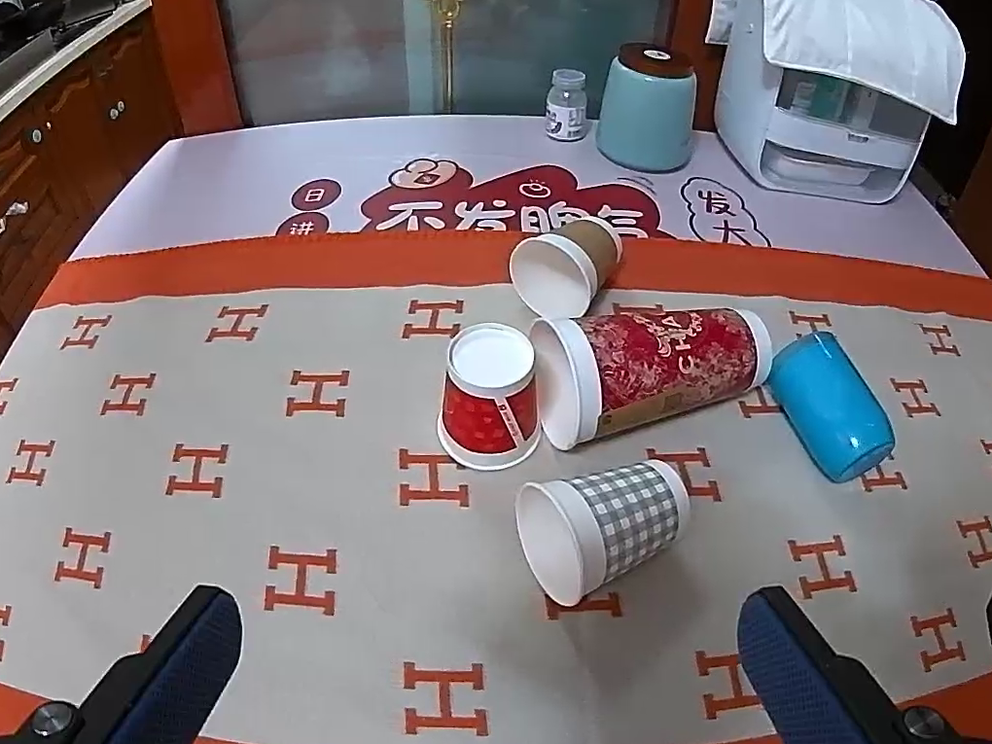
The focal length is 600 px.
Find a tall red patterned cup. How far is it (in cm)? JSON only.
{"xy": [614, 372], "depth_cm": 35.6}
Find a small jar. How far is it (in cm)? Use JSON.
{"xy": [565, 100], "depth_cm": 63.4}
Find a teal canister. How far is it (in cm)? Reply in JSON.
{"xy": [652, 87], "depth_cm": 55.0}
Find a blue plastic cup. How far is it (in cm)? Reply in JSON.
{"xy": [835, 411], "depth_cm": 37.0}
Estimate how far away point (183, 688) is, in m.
0.09
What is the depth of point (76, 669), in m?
0.30
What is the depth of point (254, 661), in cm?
31.7
